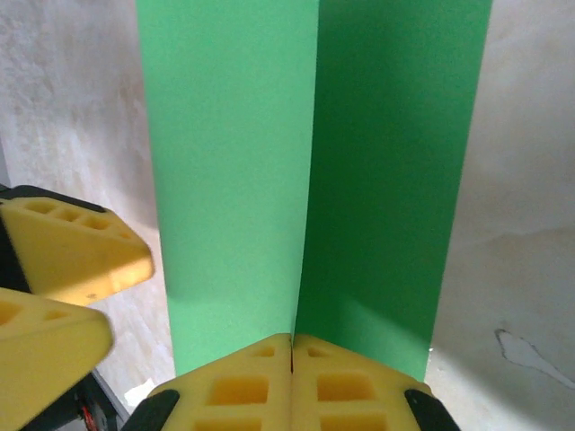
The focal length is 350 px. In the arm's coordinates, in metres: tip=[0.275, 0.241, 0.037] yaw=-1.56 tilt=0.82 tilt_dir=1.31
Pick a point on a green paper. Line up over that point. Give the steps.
Green paper: at (398, 62)
Going straight down, the gripper lands at: (343, 320)
Gap right in the picture ≈ 0.013 m
Gap up in the picture ≈ 0.072 m
Picture right, in the arm's axes = (cos(yaw), sin(yaw)) = (cos(-1.56), sin(-1.56)) = (0.011, -1.000)
Picture up, in the arm's axes = (-sin(yaw), cos(yaw)) = (1.000, 0.011)
Move = gap right × picture right + gap up × picture up = 0.013 × (0.011, -1.000) + 0.072 × (1.000, 0.011) = (0.072, -0.012) m
Target = tip + move = (0.275, 0.241) + (0.072, -0.012) = (0.347, 0.229) m
Distance to move = √(0.072² + (-0.012)²) = 0.073 m
Lined up to begin with (within 0.02 m)? 0.073 ≥ 0.02, so no
